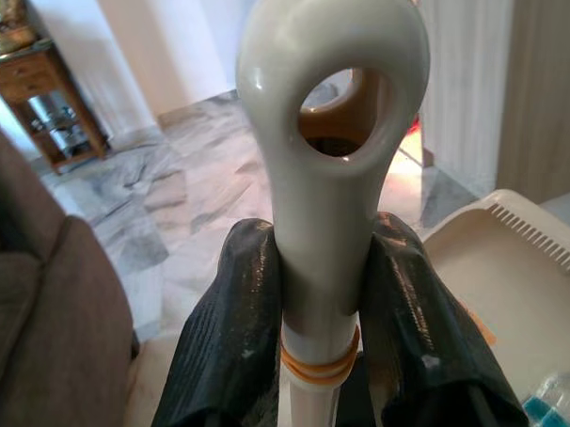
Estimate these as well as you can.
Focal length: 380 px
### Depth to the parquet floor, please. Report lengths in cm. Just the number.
Not in this picture

